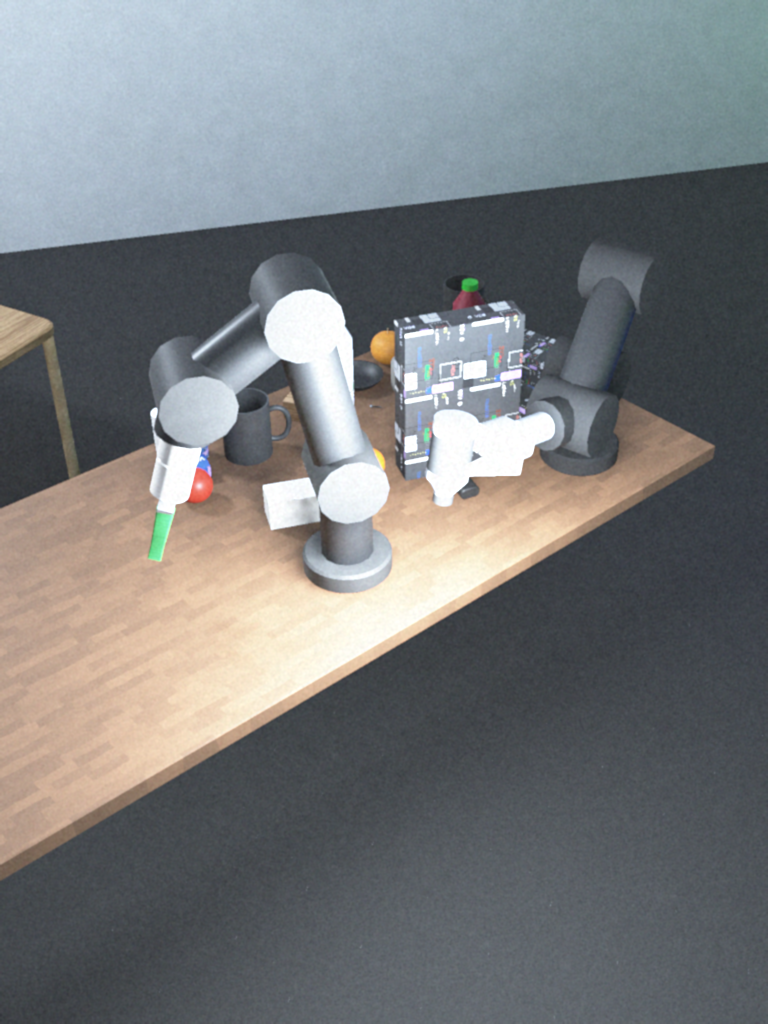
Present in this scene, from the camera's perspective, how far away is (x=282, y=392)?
2365 millimetres

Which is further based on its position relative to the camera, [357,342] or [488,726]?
[357,342]

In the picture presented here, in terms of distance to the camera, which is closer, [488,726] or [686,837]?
[686,837]

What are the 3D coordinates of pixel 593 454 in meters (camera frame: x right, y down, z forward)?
(0.329, -0.090, 1.948)

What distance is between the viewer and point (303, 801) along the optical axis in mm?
2360

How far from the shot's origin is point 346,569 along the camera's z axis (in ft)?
6.170

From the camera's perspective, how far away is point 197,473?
205.4 centimetres

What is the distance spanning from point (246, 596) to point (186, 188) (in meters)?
2.842

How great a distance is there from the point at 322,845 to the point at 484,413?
2.785 ft

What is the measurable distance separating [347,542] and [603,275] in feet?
2.045

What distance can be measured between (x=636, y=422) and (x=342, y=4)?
250.8 cm

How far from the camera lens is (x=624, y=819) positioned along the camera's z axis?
7.600ft

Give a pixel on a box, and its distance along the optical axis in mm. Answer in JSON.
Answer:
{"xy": [290, 503], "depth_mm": 1999}

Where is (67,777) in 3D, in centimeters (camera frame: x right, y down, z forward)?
(-40.9, 34.3, 160.3)

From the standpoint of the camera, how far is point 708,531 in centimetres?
301.6

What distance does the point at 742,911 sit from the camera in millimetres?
2153

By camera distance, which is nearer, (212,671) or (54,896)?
(212,671)

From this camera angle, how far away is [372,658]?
1.810 metres
